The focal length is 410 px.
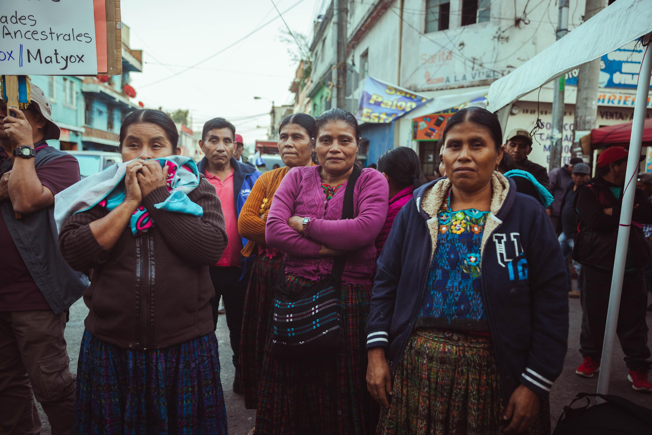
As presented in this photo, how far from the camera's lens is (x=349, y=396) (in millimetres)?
2152

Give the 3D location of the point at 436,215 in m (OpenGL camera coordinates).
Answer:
(0.47, 0.01, -1.74)

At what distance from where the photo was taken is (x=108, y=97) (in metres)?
27.3

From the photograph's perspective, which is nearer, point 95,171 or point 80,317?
point 80,317

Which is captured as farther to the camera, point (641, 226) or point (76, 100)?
point (76, 100)

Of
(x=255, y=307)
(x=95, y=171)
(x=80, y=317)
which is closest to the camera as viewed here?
(x=255, y=307)

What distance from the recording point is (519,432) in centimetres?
155

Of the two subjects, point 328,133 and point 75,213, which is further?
point 328,133

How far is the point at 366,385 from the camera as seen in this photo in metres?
2.19

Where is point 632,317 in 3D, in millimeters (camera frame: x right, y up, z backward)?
(2575, -843, -3455)

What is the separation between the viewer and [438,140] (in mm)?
11086

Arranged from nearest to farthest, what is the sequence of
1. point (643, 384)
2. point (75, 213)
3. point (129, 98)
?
point (75, 213) < point (643, 384) < point (129, 98)

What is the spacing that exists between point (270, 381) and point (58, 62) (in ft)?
6.89

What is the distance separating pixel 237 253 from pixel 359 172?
4.20 feet

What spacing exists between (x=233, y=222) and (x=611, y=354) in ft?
8.66

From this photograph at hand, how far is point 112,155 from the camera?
38.1ft

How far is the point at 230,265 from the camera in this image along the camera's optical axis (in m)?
3.15

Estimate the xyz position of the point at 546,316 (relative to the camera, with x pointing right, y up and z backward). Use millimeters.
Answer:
(830, -373, -1545)

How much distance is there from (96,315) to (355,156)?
1.56 m

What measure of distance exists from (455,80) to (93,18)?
1041 centimetres

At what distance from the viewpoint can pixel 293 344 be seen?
6.68 ft

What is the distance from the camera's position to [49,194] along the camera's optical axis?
2229 mm

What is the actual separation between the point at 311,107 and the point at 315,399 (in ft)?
91.9
